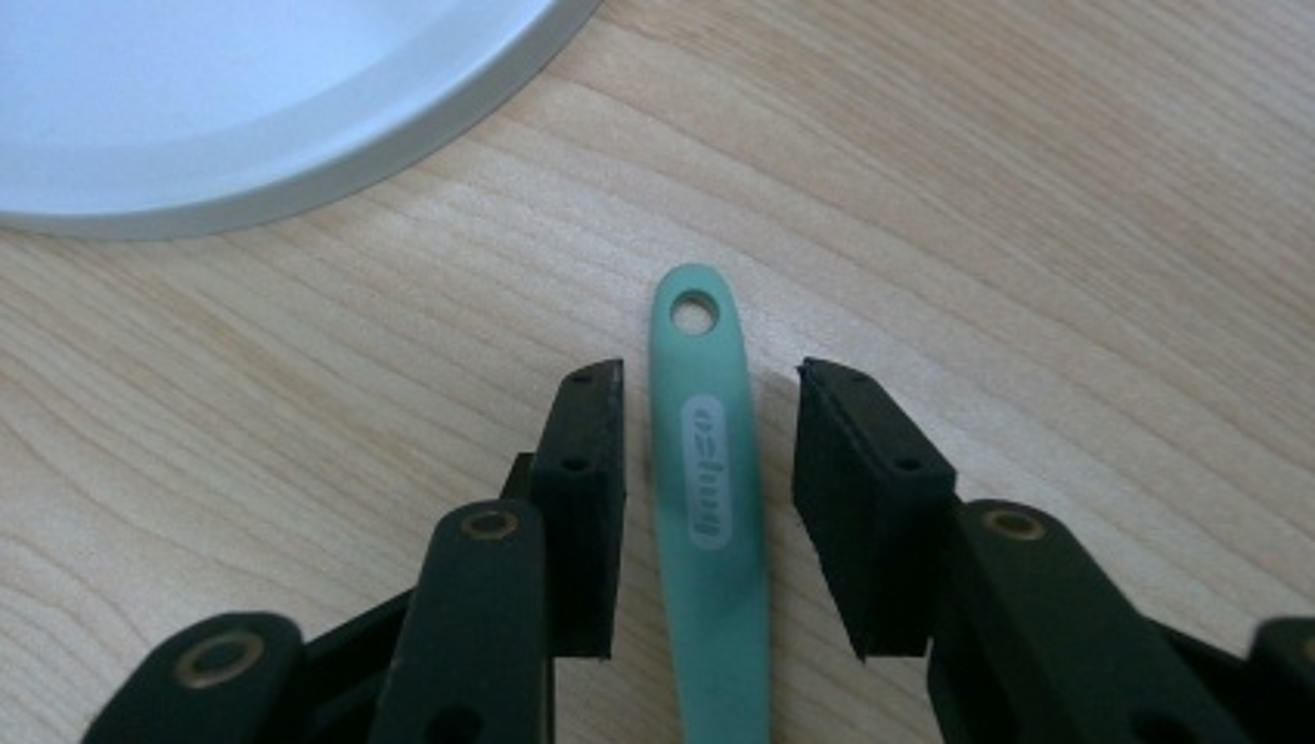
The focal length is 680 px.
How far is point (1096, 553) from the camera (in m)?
0.11
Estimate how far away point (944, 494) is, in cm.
7.0
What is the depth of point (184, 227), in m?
0.12
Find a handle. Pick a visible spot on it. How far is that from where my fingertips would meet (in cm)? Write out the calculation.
Where the fingertips would meet: pixel (709, 410), depth ≈ 11.2 cm
Handle: pixel (711, 466), depth ≈ 11.0 cm
Ahead = object depth − fingertip depth = 11.0 − 11.2 = -0.2 cm
Right of the fingertips ≈ 0.0 cm
Down from the fingertips ≈ 0.9 cm
Straight-line distance = √(ahead² + right² + down²) = √((-0.2)² + 0.0² + 0.9²) = 0.9 cm
